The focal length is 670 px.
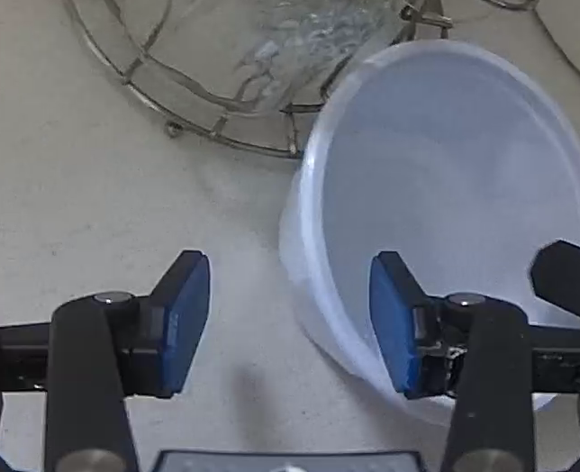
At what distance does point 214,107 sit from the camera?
0.730ft

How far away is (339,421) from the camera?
8.30 inches

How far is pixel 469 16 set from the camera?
0.29m

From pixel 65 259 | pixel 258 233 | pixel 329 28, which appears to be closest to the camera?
pixel 329 28

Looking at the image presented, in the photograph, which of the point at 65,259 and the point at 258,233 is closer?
the point at 65,259

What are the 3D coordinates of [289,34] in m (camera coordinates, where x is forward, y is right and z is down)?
(0.167, 0.000, -0.051)

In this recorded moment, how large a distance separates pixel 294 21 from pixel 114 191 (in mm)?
80

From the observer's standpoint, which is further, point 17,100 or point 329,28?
point 17,100

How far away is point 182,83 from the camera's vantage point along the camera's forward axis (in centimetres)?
21.5

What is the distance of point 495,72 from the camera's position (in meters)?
0.20

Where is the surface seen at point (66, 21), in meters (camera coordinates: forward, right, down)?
(0.213, -0.077, -0.071)

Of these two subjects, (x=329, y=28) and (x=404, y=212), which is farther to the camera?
(x=404, y=212)

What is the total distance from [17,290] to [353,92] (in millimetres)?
110

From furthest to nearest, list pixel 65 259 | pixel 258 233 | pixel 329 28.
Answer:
pixel 258 233, pixel 65 259, pixel 329 28

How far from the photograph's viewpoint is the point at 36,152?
196 millimetres

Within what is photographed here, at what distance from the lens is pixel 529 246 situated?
0.21m

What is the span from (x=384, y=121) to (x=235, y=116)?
0.05m

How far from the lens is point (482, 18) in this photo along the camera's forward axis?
11.65 inches

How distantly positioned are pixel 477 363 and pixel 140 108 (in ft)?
0.52

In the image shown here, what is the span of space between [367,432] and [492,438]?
149 millimetres

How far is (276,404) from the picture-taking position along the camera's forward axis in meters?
0.20

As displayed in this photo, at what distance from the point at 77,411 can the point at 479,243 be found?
16.2cm

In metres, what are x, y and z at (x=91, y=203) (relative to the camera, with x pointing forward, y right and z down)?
(0.200, -0.060, -0.009)
